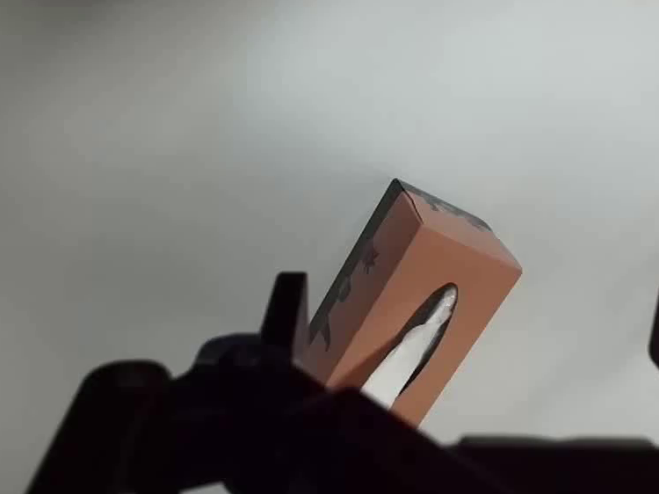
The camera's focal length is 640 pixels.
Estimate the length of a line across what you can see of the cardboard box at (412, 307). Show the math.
True size ≈ 15.7 cm
Edges: (343, 266), (472, 343)
Size in the image = √((472 - 343)² + (343 - 266)²) = 150 px
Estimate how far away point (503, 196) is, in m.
0.711
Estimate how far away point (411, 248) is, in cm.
57.7
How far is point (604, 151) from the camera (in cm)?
70.9
